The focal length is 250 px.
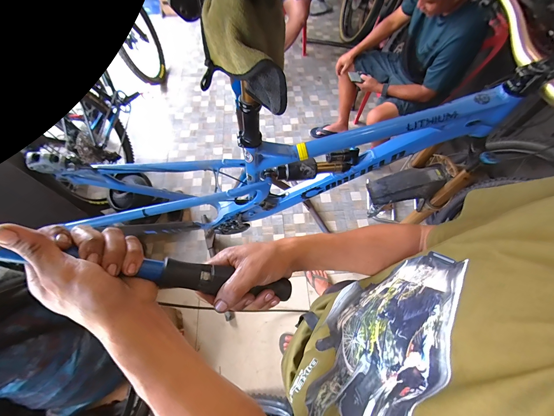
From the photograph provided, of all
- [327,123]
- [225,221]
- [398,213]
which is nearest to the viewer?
[225,221]

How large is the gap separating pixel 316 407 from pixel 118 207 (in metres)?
1.445

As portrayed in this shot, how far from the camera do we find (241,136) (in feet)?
1.605

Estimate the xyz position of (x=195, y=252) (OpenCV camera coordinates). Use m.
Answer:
(-0.487, 0.267, 1.492)

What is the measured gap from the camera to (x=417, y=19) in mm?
1124

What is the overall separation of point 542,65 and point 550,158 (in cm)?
89.5

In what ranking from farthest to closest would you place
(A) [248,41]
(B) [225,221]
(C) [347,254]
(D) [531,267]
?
(B) [225,221], (C) [347,254], (A) [248,41], (D) [531,267]

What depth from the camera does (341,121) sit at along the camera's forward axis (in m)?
1.762

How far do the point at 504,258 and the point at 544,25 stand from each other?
1.642 m

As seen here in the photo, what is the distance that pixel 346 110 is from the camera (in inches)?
68.16

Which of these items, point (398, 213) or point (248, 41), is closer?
point (248, 41)

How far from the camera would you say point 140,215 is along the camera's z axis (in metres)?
0.569

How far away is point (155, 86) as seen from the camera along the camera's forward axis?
1961mm

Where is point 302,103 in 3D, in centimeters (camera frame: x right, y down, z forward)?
(21.3, -87.5, 207.3)

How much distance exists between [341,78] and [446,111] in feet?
3.976

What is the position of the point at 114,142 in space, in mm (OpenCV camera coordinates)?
(-1261, -507, 1934)

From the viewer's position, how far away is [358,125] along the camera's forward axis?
6.437 ft

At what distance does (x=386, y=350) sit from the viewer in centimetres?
25.2

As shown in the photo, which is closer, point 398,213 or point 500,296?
point 500,296

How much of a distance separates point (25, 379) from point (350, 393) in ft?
3.193

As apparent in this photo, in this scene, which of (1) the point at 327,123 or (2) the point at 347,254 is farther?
(1) the point at 327,123

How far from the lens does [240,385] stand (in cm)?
120.2

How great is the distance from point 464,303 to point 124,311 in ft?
0.963
